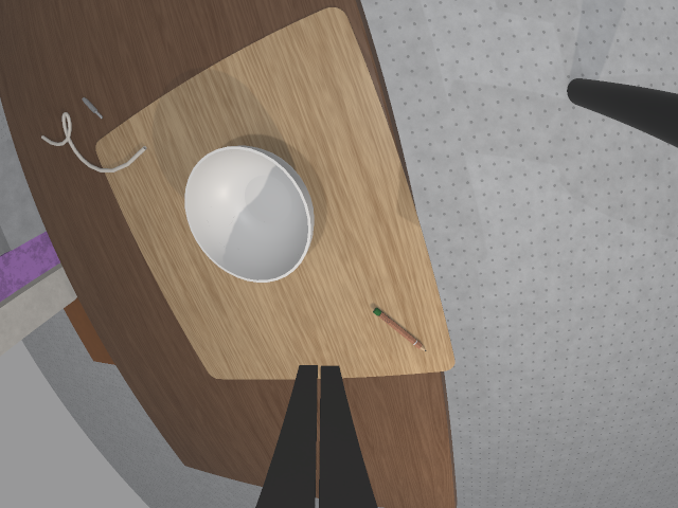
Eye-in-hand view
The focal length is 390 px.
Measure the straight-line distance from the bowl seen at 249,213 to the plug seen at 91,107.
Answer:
12.2 inches.
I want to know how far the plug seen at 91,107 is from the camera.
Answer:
18.9 inches.
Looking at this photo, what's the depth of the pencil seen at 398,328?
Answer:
19.0 inches.
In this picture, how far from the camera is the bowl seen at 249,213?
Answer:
18.8 inches.
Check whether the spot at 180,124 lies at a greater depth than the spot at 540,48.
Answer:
Nope.
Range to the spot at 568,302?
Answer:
53.0 inches.
